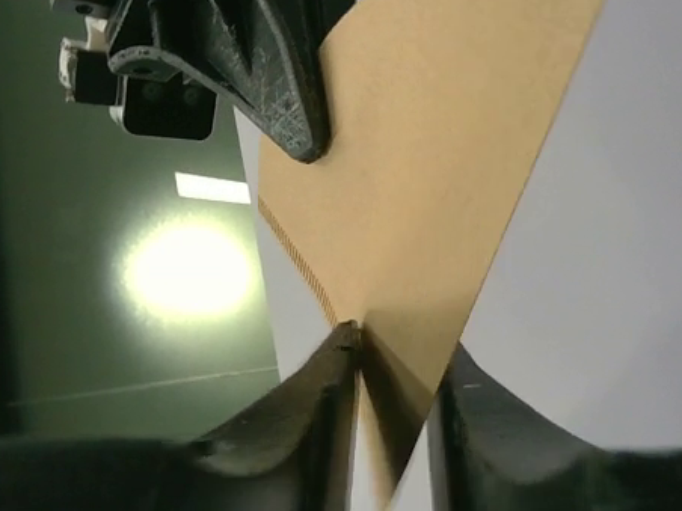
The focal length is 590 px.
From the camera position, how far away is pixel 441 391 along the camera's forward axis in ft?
0.312

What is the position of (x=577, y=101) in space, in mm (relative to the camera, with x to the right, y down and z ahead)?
(258, -168, 622)

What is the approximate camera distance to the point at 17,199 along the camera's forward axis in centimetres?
231.4

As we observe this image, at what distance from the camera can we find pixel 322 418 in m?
0.087

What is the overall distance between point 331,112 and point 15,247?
249.6 centimetres

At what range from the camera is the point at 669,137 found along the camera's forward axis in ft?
1.884

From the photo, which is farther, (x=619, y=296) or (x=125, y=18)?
(x=619, y=296)

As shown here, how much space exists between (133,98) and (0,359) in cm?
250.3

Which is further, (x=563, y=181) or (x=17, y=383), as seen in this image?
(x=17, y=383)

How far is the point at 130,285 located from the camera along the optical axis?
6.523 feet

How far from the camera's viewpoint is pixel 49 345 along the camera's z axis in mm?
2231

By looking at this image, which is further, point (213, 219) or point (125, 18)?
point (213, 219)

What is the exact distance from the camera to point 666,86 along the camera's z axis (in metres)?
0.574

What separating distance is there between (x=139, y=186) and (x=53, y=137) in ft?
1.564

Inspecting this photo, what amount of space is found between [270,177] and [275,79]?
0.142ft

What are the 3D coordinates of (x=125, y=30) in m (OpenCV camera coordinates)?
(-0.073, -0.076, 0.208)

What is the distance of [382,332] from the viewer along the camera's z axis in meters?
0.130

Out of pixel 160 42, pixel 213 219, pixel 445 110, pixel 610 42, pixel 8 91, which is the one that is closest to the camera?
pixel 445 110

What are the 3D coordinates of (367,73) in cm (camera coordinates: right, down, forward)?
(0.6, -3.9, 12.8)

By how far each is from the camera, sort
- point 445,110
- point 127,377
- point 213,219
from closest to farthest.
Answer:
1. point 445,110
2. point 213,219
3. point 127,377

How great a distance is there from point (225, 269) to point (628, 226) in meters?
1.336

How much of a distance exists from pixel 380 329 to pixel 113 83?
19.2cm

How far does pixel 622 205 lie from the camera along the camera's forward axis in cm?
60.1
